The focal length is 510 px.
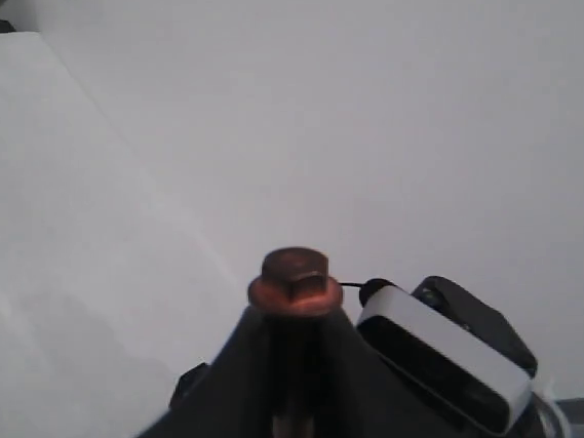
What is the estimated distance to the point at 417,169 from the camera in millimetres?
656

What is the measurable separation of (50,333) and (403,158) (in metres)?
0.451

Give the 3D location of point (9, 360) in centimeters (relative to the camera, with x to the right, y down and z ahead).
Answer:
(-20.1, 10.1, 36.6)

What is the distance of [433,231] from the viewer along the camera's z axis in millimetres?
673

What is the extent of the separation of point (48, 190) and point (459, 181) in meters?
0.480

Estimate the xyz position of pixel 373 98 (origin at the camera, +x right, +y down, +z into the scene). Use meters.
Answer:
(0.104, -0.154, 0.645)

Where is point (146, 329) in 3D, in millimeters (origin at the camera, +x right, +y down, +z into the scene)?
(-147, 112, 515)

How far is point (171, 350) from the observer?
53.1 cm

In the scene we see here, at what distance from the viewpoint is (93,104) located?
71.2 centimetres

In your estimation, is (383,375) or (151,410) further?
(151,410)

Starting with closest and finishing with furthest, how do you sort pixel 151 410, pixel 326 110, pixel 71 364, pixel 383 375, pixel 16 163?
1. pixel 383 375
2. pixel 71 364
3. pixel 151 410
4. pixel 16 163
5. pixel 326 110

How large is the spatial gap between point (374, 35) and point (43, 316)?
480mm

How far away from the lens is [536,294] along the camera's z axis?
2.172 feet

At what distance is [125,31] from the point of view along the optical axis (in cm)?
68.0

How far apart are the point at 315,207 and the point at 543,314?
12.79 inches

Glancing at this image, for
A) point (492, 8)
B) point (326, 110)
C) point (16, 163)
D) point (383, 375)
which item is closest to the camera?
point (383, 375)

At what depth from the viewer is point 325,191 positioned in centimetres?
69.0

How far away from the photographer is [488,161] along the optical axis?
0.632 m

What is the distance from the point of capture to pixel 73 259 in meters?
0.489

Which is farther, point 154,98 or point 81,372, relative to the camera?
point 154,98

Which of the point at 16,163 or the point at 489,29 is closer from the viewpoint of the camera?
the point at 16,163

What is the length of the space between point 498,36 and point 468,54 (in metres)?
0.037

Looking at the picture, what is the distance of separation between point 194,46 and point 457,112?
351 mm
